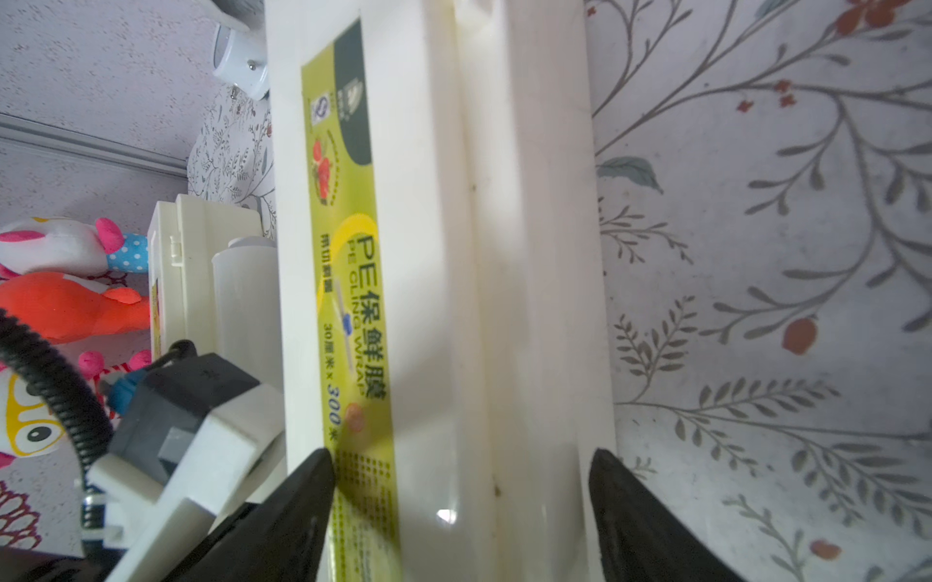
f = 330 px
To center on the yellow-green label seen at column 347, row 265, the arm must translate left.
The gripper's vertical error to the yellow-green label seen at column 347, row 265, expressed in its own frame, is 0.049 metres up.
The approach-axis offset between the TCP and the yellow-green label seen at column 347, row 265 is 0.028 metres.
